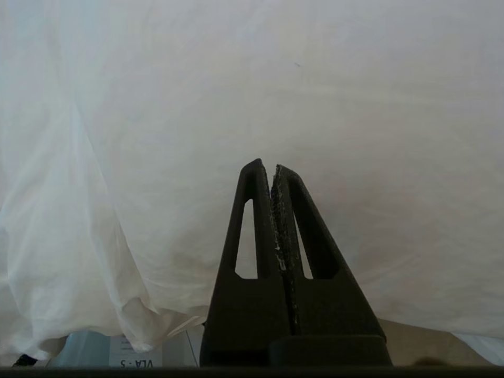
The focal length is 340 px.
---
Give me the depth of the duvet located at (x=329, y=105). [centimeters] 15.4 cm
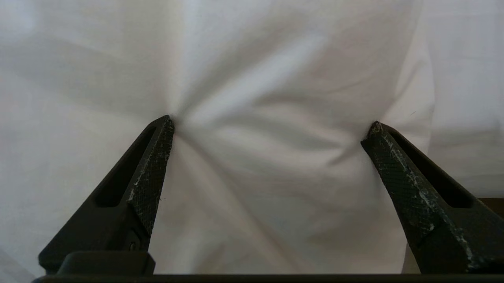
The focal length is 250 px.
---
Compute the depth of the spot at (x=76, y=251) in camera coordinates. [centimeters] 6.1 cm
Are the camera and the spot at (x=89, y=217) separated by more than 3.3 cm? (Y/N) Y
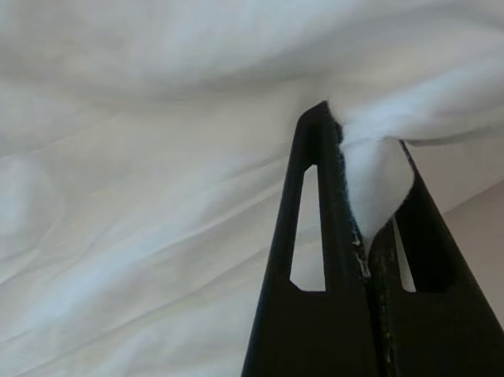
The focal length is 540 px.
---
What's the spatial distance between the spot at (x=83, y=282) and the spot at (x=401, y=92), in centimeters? 12.6 cm
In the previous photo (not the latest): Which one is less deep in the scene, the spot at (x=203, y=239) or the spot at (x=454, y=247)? the spot at (x=454, y=247)
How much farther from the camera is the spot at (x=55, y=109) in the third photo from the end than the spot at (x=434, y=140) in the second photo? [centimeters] 14.4 cm
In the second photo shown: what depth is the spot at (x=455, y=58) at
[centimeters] 13.9 cm
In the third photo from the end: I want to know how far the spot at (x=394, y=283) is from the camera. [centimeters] 18.8 cm
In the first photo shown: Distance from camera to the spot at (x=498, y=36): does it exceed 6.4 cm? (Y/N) Y
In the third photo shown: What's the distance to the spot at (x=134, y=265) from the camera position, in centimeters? 17.0 cm
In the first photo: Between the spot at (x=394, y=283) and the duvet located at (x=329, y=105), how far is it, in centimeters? 10.6 cm
